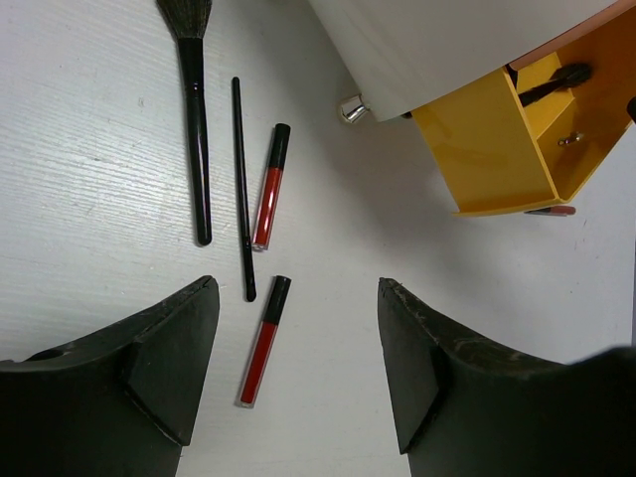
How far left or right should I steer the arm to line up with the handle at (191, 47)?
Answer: From here, 8 centimetres left.
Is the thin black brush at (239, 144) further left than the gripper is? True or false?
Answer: true
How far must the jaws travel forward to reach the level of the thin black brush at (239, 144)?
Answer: Around 17 centimetres forward.
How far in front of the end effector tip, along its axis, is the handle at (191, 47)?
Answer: 21 centimetres forward.
